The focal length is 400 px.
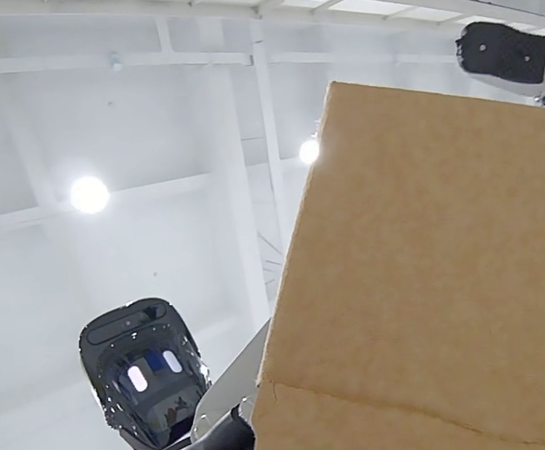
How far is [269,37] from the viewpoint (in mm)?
5959

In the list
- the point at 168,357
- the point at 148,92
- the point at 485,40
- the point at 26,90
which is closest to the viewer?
the point at 485,40

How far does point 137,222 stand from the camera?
5.747 m

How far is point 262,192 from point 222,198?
0.602m

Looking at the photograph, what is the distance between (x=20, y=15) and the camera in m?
4.771

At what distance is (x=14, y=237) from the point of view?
518.5 centimetres

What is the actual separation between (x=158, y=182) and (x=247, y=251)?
1.567 meters

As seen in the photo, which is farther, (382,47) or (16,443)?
(382,47)

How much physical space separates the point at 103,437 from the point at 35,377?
126.5cm

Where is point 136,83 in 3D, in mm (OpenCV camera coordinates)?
(-1763, -1748, 5541)

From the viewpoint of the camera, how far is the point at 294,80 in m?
6.232

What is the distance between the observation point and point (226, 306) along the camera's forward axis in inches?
255.51

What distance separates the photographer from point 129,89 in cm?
551.1

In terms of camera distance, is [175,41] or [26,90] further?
[175,41]

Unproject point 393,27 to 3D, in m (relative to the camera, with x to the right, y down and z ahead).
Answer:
(1.823, -3.064, 6.526)

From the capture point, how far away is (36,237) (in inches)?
207.87

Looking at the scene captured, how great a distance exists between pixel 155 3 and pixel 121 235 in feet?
9.434

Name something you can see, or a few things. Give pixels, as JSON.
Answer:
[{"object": "flat cardboard panel", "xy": [474, 367]}]
